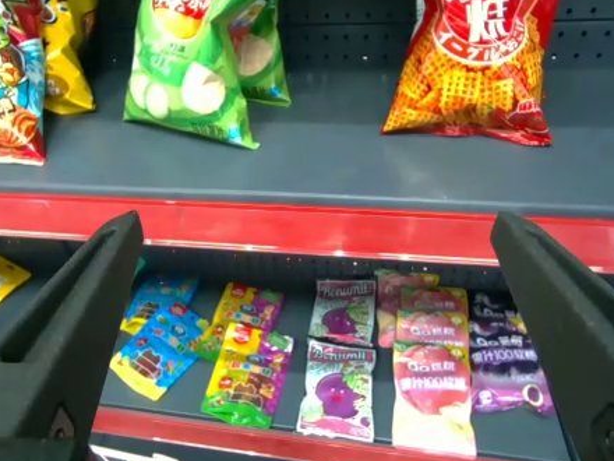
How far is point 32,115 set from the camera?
450 millimetres

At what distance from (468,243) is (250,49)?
308 mm

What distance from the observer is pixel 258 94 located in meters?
0.514

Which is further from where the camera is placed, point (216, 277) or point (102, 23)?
point (216, 277)

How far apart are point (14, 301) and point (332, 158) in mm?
761

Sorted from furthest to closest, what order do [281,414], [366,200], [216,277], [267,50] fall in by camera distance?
[216,277], [281,414], [267,50], [366,200]

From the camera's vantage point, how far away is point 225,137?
0.431m

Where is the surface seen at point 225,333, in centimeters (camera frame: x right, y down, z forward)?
(-13.4, 16.7, 74.1)

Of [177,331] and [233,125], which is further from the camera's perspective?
[177,331]

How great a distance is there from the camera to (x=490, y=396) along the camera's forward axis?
0.668 metres

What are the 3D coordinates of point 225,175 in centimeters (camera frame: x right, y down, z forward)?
(-7.1, -4.8, 39.6)

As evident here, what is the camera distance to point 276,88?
50.8 cm

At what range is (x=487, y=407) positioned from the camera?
2.161ft

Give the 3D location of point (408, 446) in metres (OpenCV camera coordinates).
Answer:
(0.137, 0.293, 0.623)

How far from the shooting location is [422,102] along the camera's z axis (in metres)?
0.424

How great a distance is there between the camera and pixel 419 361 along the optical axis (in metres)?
0.696

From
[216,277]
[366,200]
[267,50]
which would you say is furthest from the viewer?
[216,277]

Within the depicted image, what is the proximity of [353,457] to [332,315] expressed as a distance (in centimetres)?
22.4

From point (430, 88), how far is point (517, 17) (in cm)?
8.8

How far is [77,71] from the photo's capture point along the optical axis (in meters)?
0.514

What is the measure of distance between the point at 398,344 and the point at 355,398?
4.51 inches

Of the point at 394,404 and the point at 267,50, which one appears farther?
the point at 394,404

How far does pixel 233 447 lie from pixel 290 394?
0.356ft
